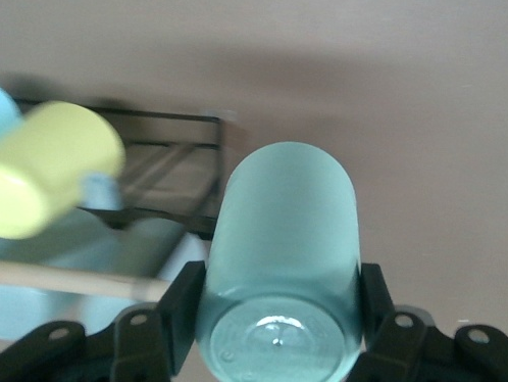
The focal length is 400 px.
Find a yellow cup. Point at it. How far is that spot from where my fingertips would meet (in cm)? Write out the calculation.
Where the fingertips would meet: at (285, 282), depth ≈ 16.4 cm
Yellow cup: at (36, 168), depth ≈ 24.5 cm
Ahead = object depth - fingertip depth = 24.5 - 16.4 = 8.1 cm
Right of the fingertips ≈ -16.2 cm
Down from the fingertips ≈ -4.1 cm
Distance = sqrt(ahead^2 + right^2 + down^2) = sqrt(8.1^2 + (-16.2)^2 + (-4.1)^2) = 18.6 cm
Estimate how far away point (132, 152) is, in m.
0.393
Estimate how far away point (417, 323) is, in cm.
11.2
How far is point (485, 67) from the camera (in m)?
0.361
